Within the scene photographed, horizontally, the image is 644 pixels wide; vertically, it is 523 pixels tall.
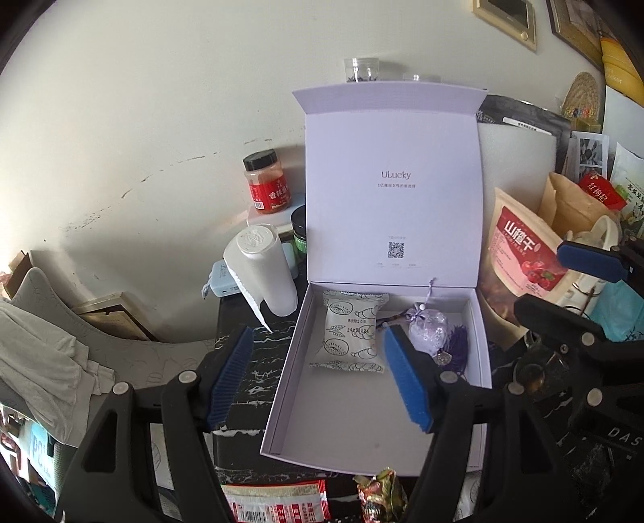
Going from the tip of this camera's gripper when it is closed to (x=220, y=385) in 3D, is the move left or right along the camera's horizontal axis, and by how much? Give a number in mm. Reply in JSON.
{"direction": "left", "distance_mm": 34}

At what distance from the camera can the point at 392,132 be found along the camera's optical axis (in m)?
0.271

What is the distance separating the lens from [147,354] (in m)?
0.703

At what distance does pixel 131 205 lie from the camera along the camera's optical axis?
1.518ft

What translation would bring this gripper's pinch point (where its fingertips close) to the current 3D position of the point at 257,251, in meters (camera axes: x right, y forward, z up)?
(-0.077, 0.177, 0.047)

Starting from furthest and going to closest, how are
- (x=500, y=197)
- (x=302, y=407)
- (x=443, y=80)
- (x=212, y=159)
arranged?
1. (x=212, y=159)
2. (x=443, y=80)
3. (x=302, y=407)
4. (x=500, y=197)

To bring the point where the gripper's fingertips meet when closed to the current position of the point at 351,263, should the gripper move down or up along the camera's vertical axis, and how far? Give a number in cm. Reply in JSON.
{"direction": "up", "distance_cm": 3.2}

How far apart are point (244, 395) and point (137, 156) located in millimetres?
509

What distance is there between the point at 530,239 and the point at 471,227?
89mm

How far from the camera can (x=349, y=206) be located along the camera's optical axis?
0.316 meters

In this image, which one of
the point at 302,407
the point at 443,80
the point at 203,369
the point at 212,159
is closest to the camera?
the point at 203,369

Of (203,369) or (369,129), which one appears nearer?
(203,369)

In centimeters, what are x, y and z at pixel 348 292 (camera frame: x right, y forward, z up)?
(4.2, 35.2, -4.4)

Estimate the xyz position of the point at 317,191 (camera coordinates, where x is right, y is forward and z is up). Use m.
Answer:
(-0.002, 0.322, 0.093)

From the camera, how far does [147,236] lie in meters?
0.531

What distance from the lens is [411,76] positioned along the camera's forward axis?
0.329 m

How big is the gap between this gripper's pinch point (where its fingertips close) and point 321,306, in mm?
254

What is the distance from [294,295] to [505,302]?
0.318m

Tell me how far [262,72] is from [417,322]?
47.6cm

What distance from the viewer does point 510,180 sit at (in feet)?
0.784

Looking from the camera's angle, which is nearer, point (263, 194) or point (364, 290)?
point (364, 290)

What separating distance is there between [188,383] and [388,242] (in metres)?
0.292

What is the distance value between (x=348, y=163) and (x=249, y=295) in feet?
0.711

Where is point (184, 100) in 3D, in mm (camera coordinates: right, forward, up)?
(-254, 342, 302)

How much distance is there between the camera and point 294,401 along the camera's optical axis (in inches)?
11.31

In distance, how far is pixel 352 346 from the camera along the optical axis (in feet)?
0.988
